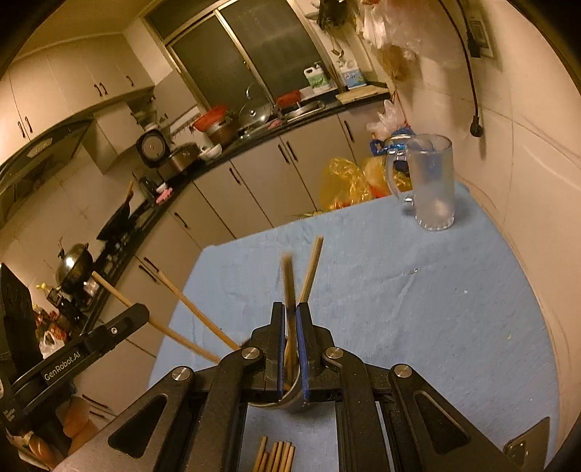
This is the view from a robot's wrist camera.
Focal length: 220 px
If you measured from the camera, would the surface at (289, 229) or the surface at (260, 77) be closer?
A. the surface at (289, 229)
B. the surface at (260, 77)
A.

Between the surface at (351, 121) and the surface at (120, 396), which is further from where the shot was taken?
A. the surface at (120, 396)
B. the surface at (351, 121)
B.

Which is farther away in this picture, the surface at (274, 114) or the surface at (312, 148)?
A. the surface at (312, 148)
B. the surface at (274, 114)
B.

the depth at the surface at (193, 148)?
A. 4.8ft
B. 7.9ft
A.

